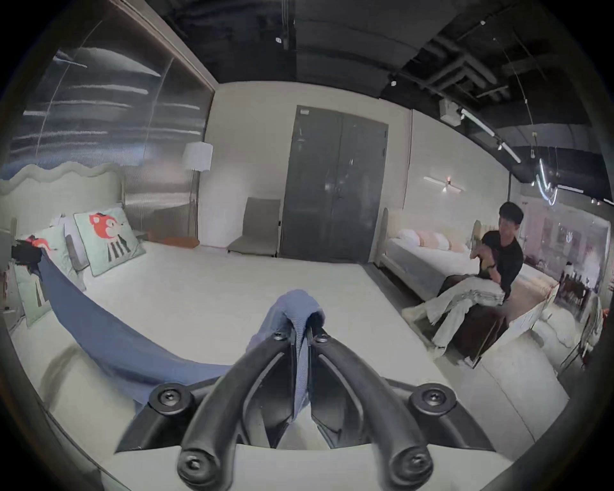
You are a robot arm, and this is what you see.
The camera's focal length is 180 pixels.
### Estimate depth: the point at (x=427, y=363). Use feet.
1.3

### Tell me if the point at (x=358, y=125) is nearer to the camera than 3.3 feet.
Nope.

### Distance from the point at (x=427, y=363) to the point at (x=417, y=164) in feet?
10.1

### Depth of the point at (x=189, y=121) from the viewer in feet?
5.7

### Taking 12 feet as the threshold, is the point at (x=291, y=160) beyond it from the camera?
Nope.

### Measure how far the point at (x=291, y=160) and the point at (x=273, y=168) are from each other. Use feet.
0.9

